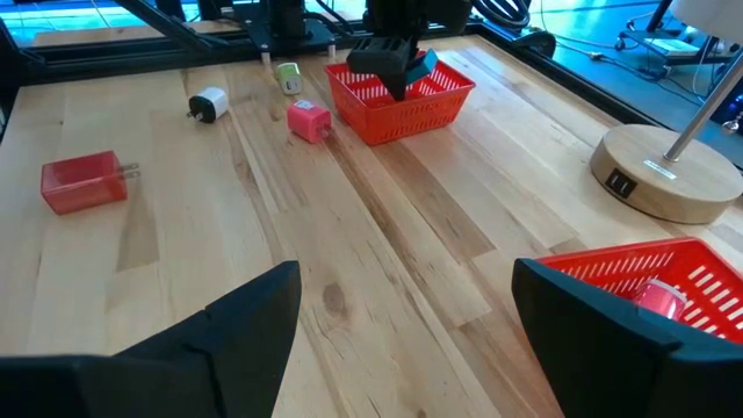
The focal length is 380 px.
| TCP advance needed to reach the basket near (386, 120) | 33 cm. |
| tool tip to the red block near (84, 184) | 34 cm. |
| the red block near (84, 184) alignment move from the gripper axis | 27 cm to the left and 4 cm down. |
